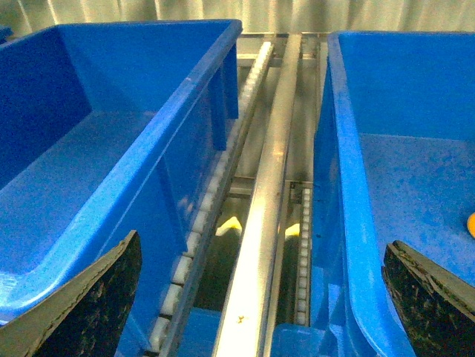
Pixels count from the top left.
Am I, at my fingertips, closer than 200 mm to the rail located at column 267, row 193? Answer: No
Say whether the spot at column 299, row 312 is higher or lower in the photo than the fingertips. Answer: Lower
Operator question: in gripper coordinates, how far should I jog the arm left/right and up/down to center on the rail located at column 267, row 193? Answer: Right 30 mm / down 134 mm
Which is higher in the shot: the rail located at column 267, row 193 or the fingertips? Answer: The rail located at column 267, row 193
